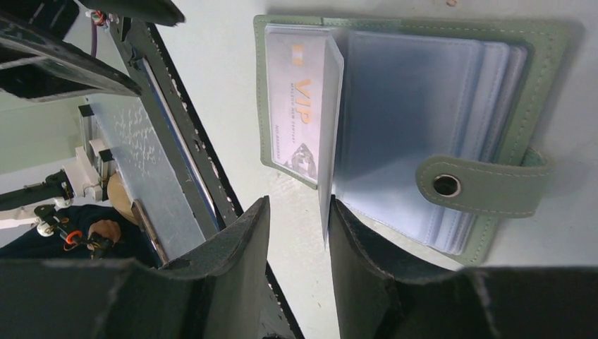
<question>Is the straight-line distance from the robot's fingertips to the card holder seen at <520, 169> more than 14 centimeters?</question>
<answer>no</answer>
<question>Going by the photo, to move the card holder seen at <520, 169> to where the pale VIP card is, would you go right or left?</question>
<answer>left</answer>
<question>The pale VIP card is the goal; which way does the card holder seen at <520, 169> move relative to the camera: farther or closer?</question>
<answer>farther</answer>
